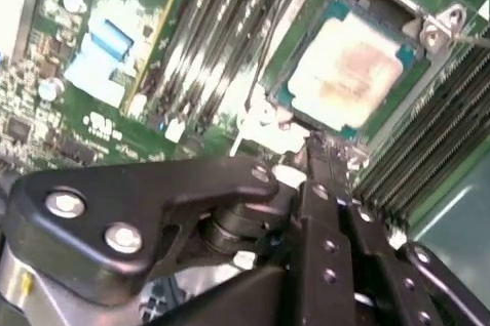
- What's the depth of the cpu at <353, 67> in this frame? Report lengths in inches. Leave out the unit.
= 7.3
- Would a 3 inches slot accommodate the cpu at <353, 67> widthwise? (Y/N)
= Y
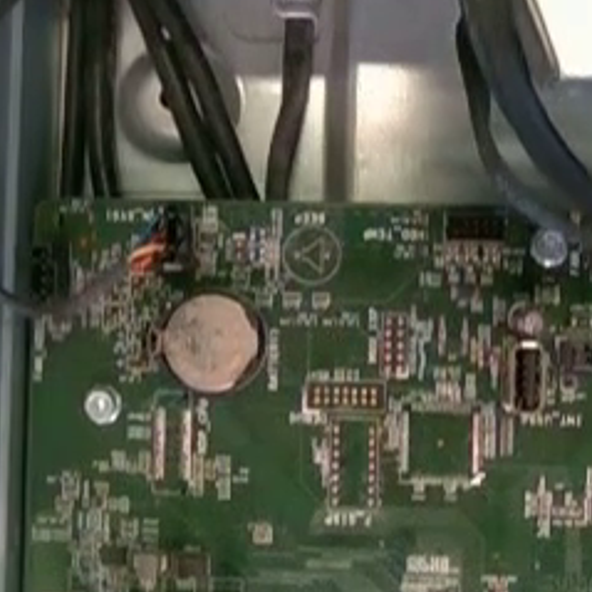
- What's the depth of the coin battery at <209, 335> in this frame? Report lengths in inches. Leave out the unit.
= 8.0
